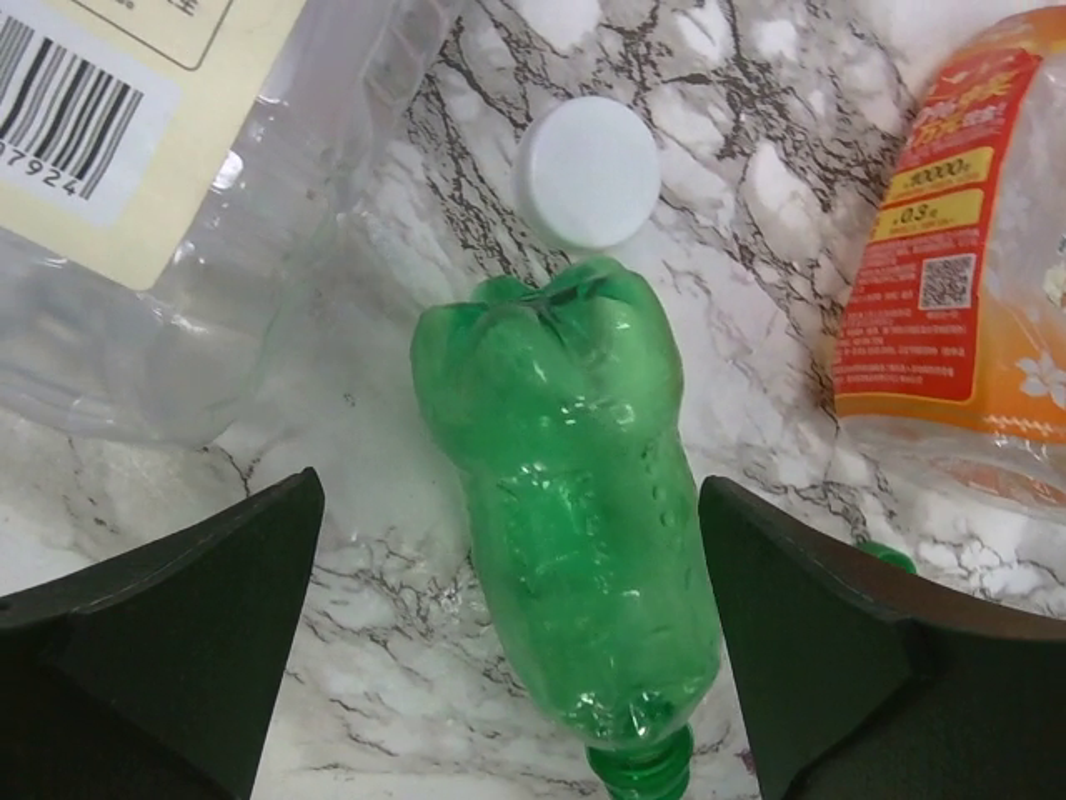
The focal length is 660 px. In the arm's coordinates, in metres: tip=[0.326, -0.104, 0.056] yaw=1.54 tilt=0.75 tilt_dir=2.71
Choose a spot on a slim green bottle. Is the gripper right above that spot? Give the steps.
Slim green bottle: pixel (568, 534)
Where the gripper would land: (509, 490)
Error right in the picture ≈ 0.010 m
Error up in the picture ≈ -0.007 m
Picture right, in the arm's axes = (cos(yaw), sin(yaw)) = (cos(1.54), sin(1.54)) = (0.031, 1.000)
Picture up, in the arm's axes = (-sin(yaw), cos(yaw)) = (-1.000, 0.031)
Move = error right × picture right + error up × picture up = 0.010 × (0.031, 1.000) + (-0.007) × (-1.000, 0.031) = (0.007, 0.010) m
New position = tip + move = (0.326, -0.104) + (0.007, 0.010) = (0.333, -0.094) m
Distance to move = √(0.007² + 0.010²) = 0.012 m
Lined up (within 0.02 m)? 0.012 < 0.02, so yes
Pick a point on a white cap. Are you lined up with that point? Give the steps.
White cap: pixel (585, 172)
Where the gripper would land: (509, 490)
Error right in the picture ≈ 0.031 m
Error up in the picture ≈ 0.075 m
Picture right, in the arm's axes = (cos(yaw), sin(yaw)) = (cos(1.54), sin(1.54)) = (0.031, 1.000)
Picture up, in the arm's axes = (-sin(yaw), cos(yaw)) = (-1.000, 0.031)
Move = error right × picture right + error up × picture up = 0.031 × (0.031, 1.000) + 0.075 × (-1.000, 0.031) = (-0.074, 0.033) m
New position = tip + move = (0.326, -0.104) + (-0.074, 0.033) = (0.252, -0.071) m
Distance to move = √((-0.074)² + 0.033²) = 0.081 m
Lined up (within 0.02 m)? 0.081 ≥ 0.02, so no
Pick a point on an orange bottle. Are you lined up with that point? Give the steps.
Orange bottle: pixel (958, 284)
Where the gripper would land: (509, 490)
Error right in the picture ≈ 0.121 m
Error up in the picture ≈ 0.047 m
Picture right, in the arm's axes = (cos(yaw), sin(yaw)) = (cos(1.54), sin(1.54)) = (0.031, 1.000)
Picture up, in the arm's axes = (-sin(yaw), cos(yaw)) = (-1.000, 0.031)
Move = error right × picture right + error up × picture up = 0.121 × (0.031, 1.000) + 0.047 × (-1.000, 0.031) = (-0.043, 0.122) m
New position = tip + move = (0.326, -0.104) + (-0.043, 0.122) = (0.283, 0.018) m
Distance to move = √((-0.043)² + 0.122²) = 0.129 m
Lined up (within 0.02 m)? 0.129 ≥ 0.02, so no
